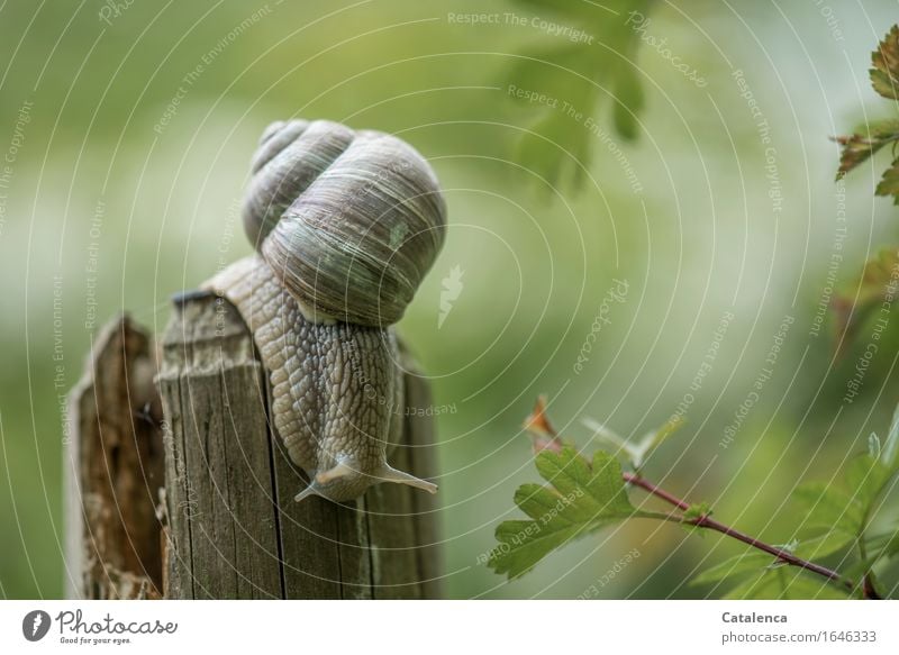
(1) For my lab report, what is the width of the wooden fence post near (260, 483), in inches? Leave out the unit.
Solution: 2.5
(2) Looking at this photo, what's the depth of the green leaf near (561, 508), in inches? Leave out the unit.
Solution: 8.9
